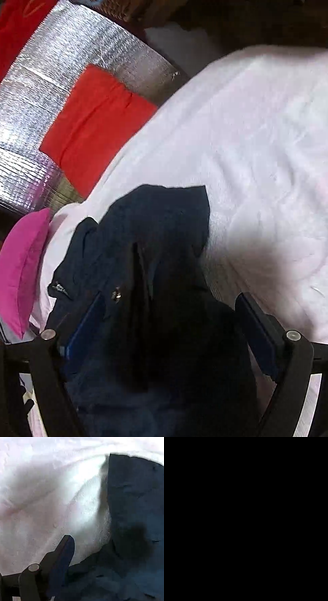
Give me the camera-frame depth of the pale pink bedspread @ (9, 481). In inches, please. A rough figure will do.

8 inches

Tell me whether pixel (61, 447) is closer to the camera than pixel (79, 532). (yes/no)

no

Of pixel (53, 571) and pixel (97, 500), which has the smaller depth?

pixel (53, 571)

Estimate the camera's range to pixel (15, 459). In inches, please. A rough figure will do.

9 inches

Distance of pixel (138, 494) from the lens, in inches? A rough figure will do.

7 inches

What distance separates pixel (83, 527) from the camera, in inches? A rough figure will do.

8 inches

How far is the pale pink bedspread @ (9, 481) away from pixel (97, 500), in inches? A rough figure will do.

5 inches

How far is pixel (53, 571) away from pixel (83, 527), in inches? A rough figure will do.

5 inches

